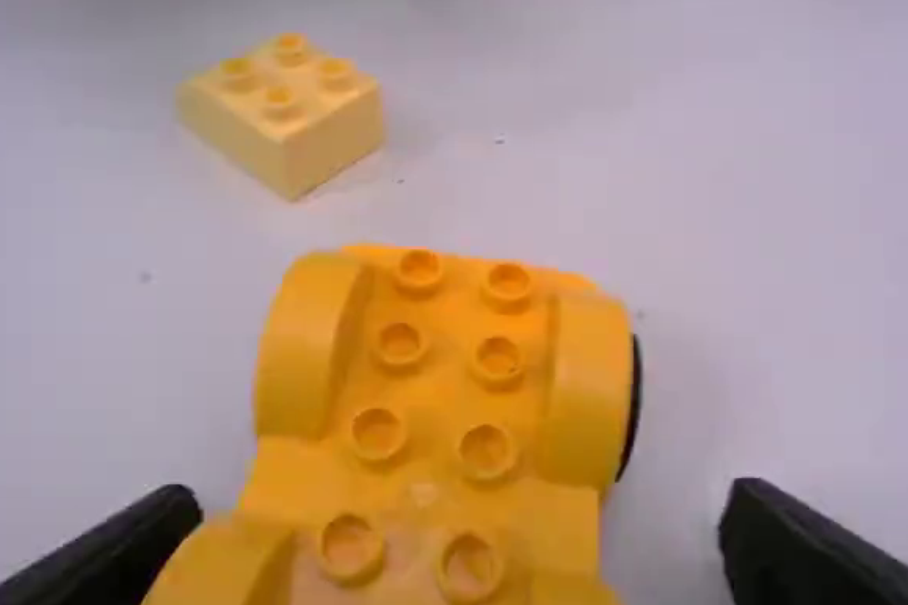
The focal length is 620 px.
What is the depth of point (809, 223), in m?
0.159
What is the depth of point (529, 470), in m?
0.089
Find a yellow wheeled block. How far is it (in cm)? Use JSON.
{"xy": [443, 397], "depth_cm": 9.6}
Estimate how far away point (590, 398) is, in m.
0.090
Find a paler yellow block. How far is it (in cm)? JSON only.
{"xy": [289, 110], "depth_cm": 14.4}
